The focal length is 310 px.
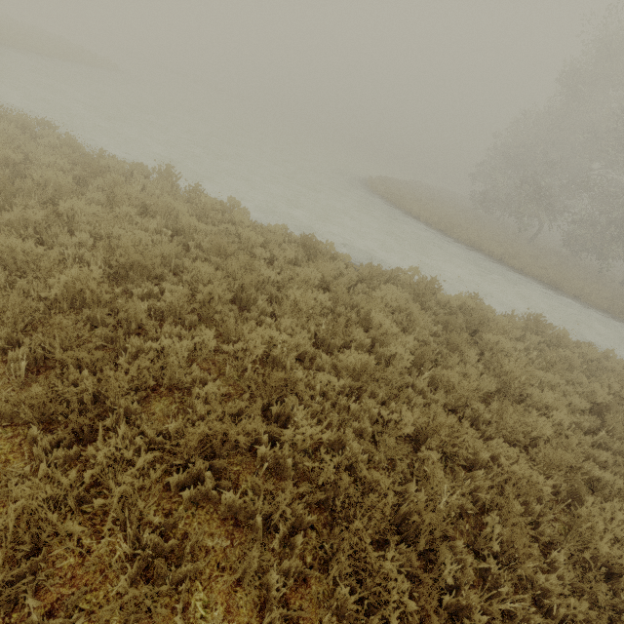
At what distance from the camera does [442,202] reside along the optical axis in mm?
29297

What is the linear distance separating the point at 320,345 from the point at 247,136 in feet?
89.1

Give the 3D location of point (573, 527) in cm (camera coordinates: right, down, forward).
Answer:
(340, 280, 405)

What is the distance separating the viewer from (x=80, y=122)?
1348cm

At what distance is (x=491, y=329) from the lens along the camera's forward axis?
8.09 m

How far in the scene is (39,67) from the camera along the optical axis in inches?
768

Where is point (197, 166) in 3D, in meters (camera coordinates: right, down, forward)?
(-5.23, -6.65, 14.23)

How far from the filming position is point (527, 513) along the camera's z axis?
13.6 ft

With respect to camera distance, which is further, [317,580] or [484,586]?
[484,586]

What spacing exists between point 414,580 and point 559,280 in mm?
20182

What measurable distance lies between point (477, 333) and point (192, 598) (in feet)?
25.7

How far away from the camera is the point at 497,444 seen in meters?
4.70

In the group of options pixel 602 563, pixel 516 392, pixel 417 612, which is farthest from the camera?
pixel 516 392

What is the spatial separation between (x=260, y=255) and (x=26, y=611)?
6275 millimetres

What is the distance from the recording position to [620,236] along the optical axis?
20.2 meters

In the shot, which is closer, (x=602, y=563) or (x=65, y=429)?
(x=65, y=429)

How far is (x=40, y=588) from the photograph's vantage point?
7.52 ft

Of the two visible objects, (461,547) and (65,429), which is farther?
(461,547)

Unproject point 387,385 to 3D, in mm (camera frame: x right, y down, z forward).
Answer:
(1306, 1272, 5391)

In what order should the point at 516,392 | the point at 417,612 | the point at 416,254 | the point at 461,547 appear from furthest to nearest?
the point at 416,254 → the point at 516,392 → the point at 461,547 → the point at 417,612
